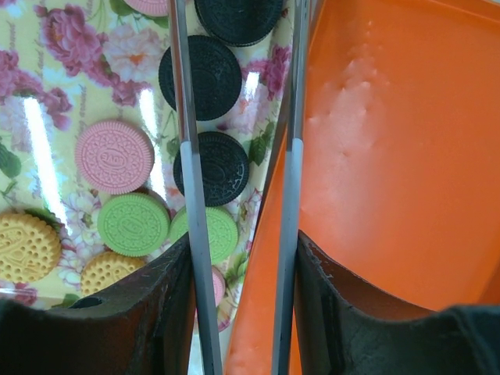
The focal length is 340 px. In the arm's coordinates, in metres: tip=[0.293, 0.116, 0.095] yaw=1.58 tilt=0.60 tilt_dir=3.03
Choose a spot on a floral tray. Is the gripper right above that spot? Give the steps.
Floral tray: at (42, 68)
Spot straight below the gripper: (239, 195)
Error right in the image ≈ -0.108 m
Error up in the image ≈ 0.073 m
Image right, in the arm's axes = (cos(yaw), sin(yaw)) = (cos(1.58), sin(1.58)) = (-0.009, 1.000)
Image up, in the arm's axes = (-sin(yaw), cos(yaw)) = (-1.000, -0.009)
Move = error right × image right + error up × image up = -0.108 × (-0.009, 1.000) + 0.073 × (-1.000, -0.009) = (-0.072, -0.109) m
Target = tip + move = (0.293, 0.116) + (-0.072, -0.109) = (0.221, 0.007) m
Distance to move = √((-0.072)² + (-0.109)²) = 0.131 m
Lined up (within 0.02 m)? 0.131 ≥ 0.02, so no
